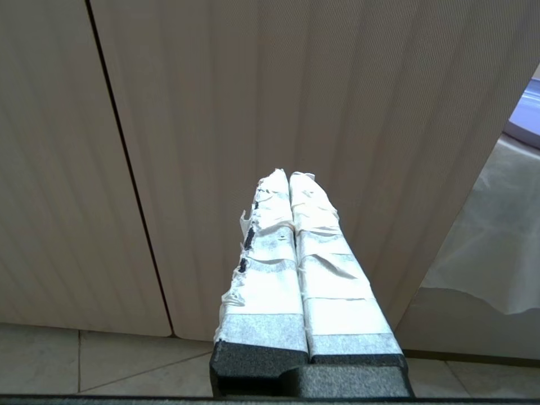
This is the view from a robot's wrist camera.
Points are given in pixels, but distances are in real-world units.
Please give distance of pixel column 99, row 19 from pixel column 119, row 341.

64.3 cm

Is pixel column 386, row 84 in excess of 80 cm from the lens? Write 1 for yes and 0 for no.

0

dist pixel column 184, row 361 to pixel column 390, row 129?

60.1 cm

